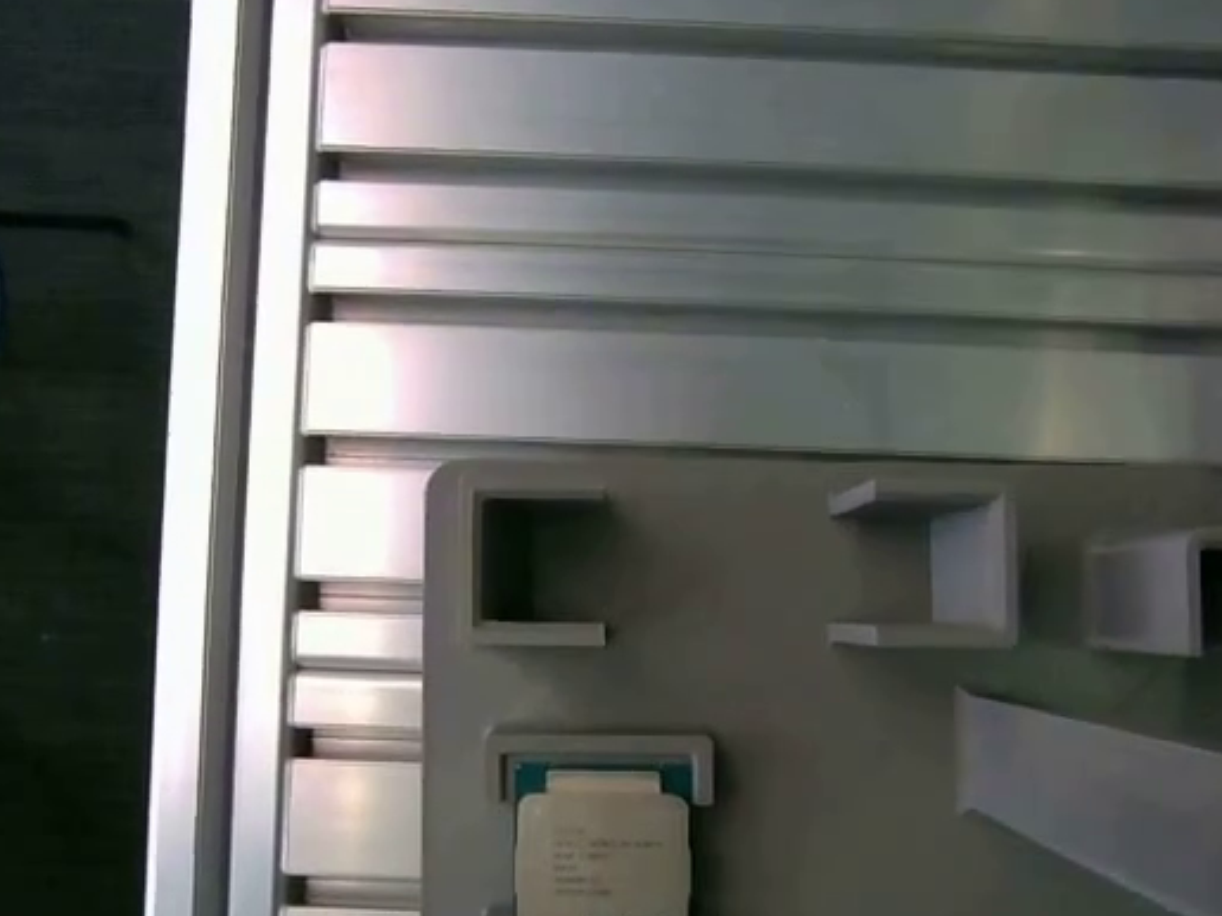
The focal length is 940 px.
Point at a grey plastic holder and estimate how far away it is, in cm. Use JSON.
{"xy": [1218, 587], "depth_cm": 23.4}
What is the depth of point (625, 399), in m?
0.257
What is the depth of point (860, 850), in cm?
24.7
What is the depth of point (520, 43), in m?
0.265
